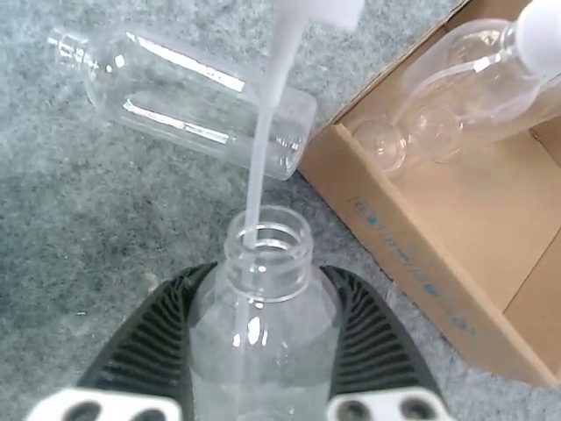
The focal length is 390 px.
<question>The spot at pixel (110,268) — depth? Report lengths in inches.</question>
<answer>7.0 inches</answer>
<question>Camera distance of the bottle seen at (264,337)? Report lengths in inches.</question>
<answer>4.1 inches</answer>
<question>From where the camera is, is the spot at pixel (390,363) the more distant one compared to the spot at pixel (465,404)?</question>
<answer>No</answer>
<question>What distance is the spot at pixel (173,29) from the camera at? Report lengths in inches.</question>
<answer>8.0 inches</answer>
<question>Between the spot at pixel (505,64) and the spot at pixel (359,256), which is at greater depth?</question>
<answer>The spot at pixel (359,256)</answer>
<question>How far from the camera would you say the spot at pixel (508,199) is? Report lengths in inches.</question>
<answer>10.0 inches</answer>
